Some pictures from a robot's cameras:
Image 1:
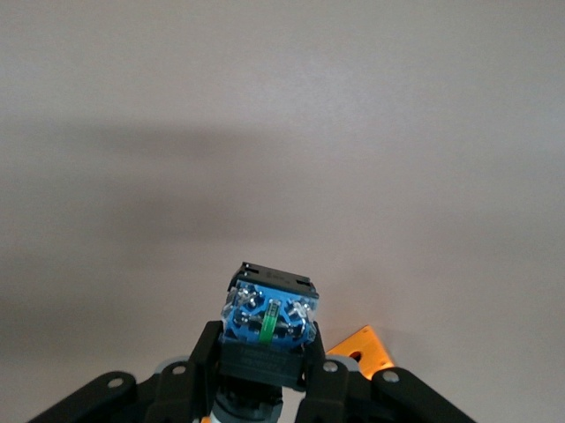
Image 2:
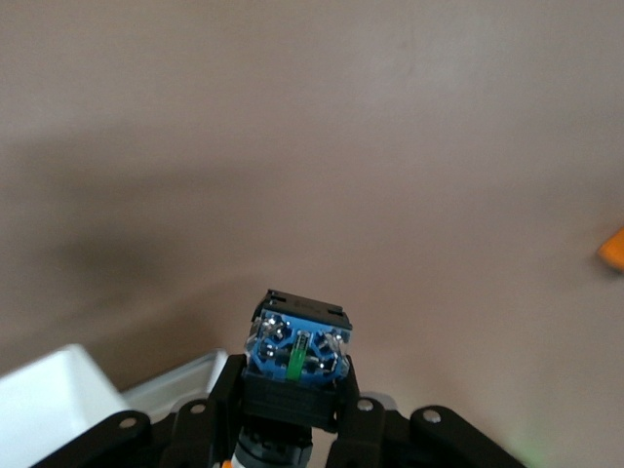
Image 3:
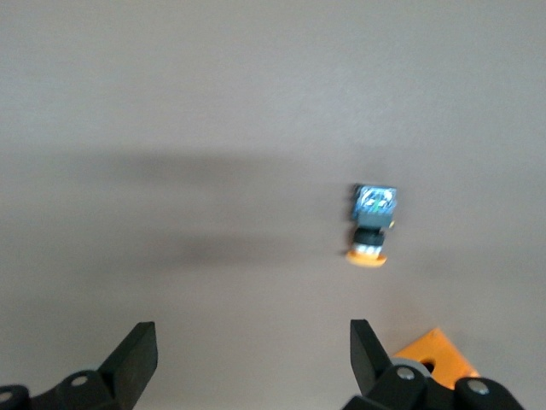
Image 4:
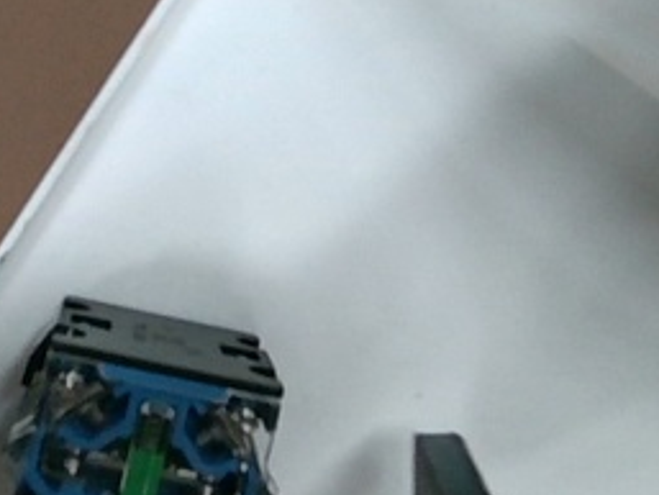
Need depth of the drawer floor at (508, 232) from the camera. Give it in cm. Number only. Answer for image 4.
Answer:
16.5
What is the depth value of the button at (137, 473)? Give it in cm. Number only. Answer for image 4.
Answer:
13.2
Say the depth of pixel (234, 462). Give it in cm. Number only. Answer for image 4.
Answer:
13.4
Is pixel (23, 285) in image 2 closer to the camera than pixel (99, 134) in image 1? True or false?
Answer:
false
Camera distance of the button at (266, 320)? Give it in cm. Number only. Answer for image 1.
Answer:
12.5
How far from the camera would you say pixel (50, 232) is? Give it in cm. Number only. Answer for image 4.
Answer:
14.6
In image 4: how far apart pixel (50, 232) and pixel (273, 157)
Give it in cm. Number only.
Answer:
3.5
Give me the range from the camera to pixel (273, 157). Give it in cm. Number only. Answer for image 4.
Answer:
15.2
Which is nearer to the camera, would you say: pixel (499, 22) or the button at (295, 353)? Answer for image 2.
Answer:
button at (295, 353)
